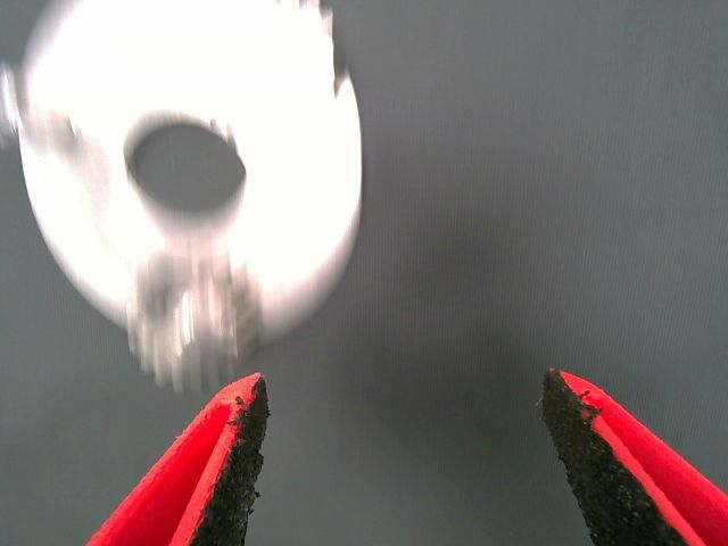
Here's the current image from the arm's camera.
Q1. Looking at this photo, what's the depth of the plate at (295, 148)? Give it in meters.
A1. Approximately 0.165m

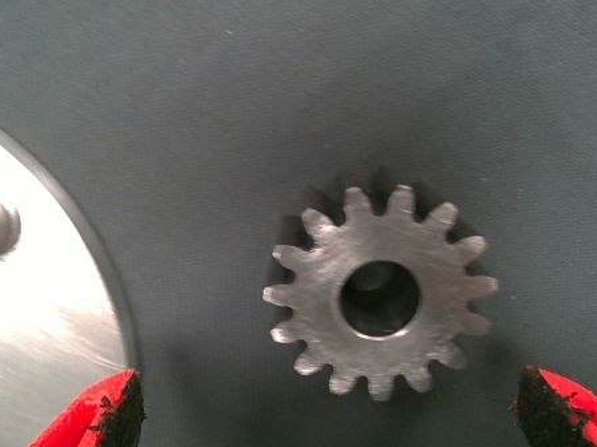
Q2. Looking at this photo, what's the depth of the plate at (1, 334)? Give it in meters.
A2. Approximately 0.115m

